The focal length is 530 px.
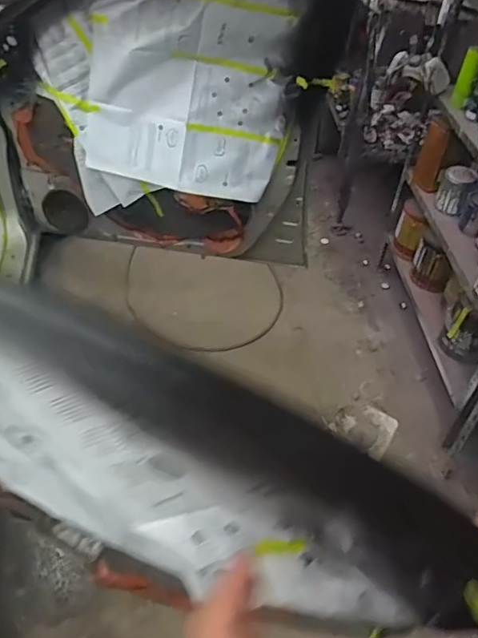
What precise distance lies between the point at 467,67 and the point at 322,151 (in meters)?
1.334

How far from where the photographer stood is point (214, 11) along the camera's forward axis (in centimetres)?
120.5

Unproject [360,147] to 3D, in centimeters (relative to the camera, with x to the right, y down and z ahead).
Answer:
(49.8, -69.8, 209.1)

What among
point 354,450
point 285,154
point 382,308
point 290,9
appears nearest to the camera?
point 354,450

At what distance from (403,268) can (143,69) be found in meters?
1.183

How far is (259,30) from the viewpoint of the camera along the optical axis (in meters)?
1.245

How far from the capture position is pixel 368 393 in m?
1.860

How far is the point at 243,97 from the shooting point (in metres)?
1.391

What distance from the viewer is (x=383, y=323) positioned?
2.092 m

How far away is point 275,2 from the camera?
3.858ft

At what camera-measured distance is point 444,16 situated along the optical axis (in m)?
1.435

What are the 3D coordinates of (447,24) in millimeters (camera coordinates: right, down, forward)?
(610, -861, 1468)

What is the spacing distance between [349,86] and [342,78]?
0.309 ft

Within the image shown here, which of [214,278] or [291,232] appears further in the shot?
[214,278]

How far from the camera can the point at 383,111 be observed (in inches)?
88.37

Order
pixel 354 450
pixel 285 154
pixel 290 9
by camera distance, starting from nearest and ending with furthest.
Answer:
pixel 354 450 → pixel 290 9 → pixel 285 154

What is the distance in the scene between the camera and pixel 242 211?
161.3 centimetres

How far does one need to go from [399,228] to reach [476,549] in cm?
173.4

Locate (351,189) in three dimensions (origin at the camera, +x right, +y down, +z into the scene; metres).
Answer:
(0.520, -0.595, 2.367)

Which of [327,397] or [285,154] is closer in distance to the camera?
[285,154]

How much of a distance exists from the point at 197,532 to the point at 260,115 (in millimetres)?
1155

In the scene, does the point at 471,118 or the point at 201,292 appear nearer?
the point at 471,118

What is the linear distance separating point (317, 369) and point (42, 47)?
129.1cm
